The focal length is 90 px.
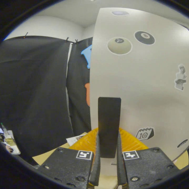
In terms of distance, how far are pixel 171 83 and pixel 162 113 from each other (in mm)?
78

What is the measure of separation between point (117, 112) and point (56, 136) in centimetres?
109.7

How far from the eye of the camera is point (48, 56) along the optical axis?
0.83 metres

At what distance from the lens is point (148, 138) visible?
0.14 metres

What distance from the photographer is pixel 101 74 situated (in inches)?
6.48

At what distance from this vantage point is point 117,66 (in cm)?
15.6

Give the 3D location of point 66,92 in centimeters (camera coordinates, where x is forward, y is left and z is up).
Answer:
(109.9, 36.8, 2.8)

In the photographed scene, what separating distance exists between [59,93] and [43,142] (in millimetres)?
739

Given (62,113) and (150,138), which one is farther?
(62,113)

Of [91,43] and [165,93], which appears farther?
[91,43]

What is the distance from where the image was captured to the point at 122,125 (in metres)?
0.16

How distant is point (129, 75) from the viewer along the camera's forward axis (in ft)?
0.50

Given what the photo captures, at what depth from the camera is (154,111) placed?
13.9 centimetres

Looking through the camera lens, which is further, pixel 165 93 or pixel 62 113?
pixel 62 113

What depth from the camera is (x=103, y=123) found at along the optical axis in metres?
0.13

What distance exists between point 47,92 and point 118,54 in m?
0.93

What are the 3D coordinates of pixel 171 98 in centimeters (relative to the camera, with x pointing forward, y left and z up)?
(12.6, -15.6, -0.8)

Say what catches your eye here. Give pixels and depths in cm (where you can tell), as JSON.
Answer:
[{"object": "flat black handle", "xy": [109, 123], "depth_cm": 12.5}, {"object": "white shoe cabinet door", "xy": [147, 92], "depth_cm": 14.3}, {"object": "small bottle", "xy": [4, 128]}]
